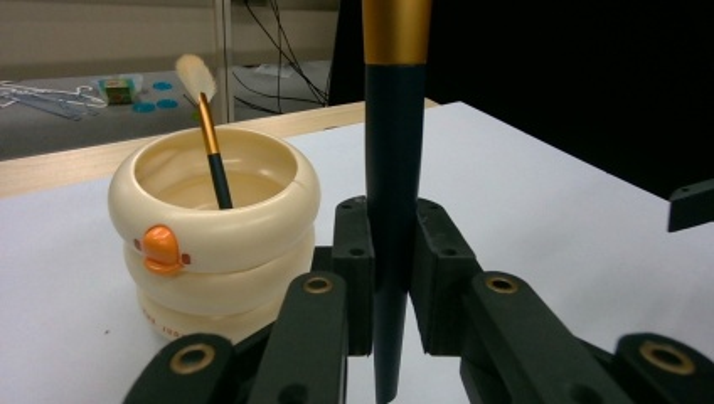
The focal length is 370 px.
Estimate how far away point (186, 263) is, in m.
0.155
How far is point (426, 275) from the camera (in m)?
0.080
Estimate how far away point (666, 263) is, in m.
0.342
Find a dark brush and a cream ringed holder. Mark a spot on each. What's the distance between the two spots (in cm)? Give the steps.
Dark brush: pixel (396, 192), depth ≈ 7.6 cm
Cream ringed holder: pixel (213, 229), depth ≈ 15.4 cm
Offset in the image plane ≈ 7.0 cm
Depth offset = 15.4 - 7.6 = 7.8 cm
Distance = √(offset in the image plane² + depth offset²) = √(7.0² + 7.8²) = 10.5 cm
